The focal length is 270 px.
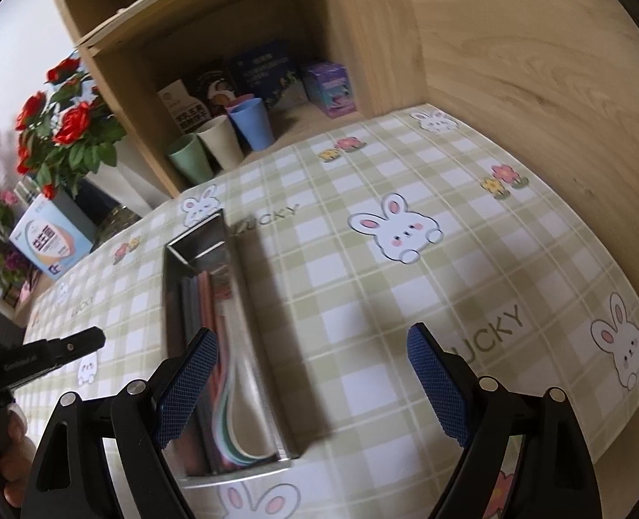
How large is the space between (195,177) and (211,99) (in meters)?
0.22

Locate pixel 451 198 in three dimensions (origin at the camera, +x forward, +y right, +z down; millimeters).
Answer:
(283, 153, -71)

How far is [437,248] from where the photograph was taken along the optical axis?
24.7cm

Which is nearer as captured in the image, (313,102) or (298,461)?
(298,461)

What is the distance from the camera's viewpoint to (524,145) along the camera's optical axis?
272mm

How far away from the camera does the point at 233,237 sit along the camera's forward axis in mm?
341

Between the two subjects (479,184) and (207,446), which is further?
(479,184)

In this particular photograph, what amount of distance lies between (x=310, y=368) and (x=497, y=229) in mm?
231

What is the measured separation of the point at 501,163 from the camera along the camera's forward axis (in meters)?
0.30

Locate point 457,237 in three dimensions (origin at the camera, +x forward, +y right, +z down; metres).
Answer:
(0.249, 0.140, -0.023)

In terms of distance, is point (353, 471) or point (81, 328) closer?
point (353, 471)

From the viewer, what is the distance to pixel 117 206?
64.3cm

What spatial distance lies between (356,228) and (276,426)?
0.21 metres

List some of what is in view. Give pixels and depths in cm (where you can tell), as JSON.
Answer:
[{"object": "tray", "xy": [249, 321], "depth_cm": 21.8}, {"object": "utensils", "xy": [222, 364]}]

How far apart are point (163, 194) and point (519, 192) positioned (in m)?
0.62

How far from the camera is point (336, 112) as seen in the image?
53.3 centimetres

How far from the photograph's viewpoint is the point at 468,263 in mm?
228

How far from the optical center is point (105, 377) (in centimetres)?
25.3
